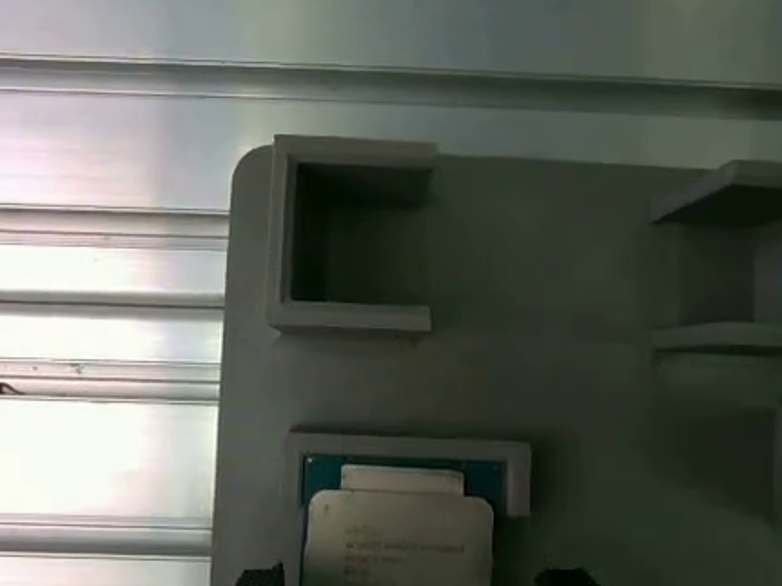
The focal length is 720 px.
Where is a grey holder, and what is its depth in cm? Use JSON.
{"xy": [775, 245], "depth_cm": 17.4}
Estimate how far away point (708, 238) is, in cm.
18.4
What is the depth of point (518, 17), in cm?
19.2
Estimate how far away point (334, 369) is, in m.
0.180
